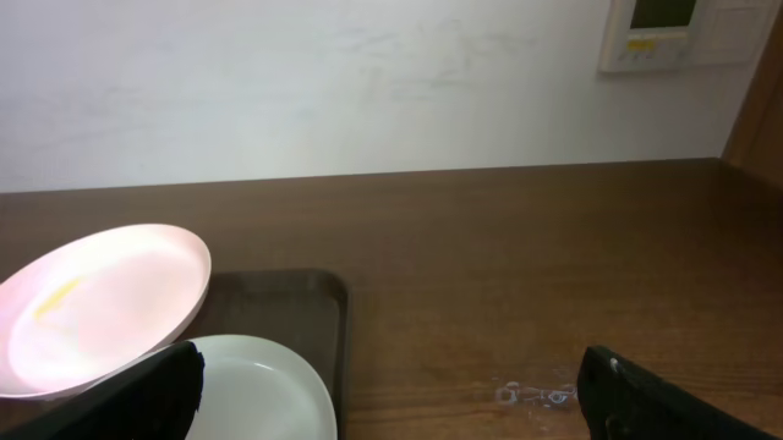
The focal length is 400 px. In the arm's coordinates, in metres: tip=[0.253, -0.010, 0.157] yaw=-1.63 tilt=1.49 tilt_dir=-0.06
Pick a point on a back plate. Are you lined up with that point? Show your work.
Back plate: pixel (99, 304)
Where the gripper would land if lowered vertically: below the picture
Error right in the picture ~ -0.280 m
Error up in the picture ~ 0.216 m
Picture right, in the arm's axes = (cos(yaw), sin(yaw)) = (cos(-1.63), sin(-1.63)) = (-0.059, -0.998)
Picture up, in the arm's axes = (-sin(yaw), cos(yaw)) = (0.998, -0.059)
Move = error right * picture right + error up * picture up = -0.280 * (-0.059, -0.998) + 0.216 * (0.998, -0.059) = (0.232, 0.267) m
Target = tip + move = (0.253, -0.010) + (0.232, 0.267) = (0.485, 0.257) m
Length of the move = sqrt(0.232**2 + 0.267**2) = 0.354 m
Lined up (within 0.02 m)? 0.354 >= 0.02, so no
